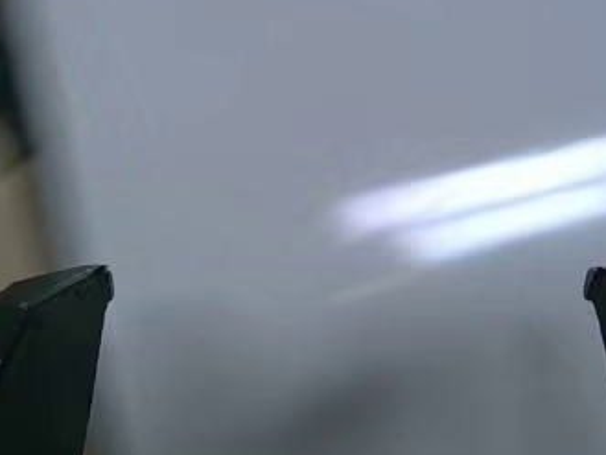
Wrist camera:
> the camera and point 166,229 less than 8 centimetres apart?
No.
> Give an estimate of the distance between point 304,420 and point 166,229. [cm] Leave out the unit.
5
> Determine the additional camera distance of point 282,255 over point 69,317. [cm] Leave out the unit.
6
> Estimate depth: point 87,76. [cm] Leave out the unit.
15
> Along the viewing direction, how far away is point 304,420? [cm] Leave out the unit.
14
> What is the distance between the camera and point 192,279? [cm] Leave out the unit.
14
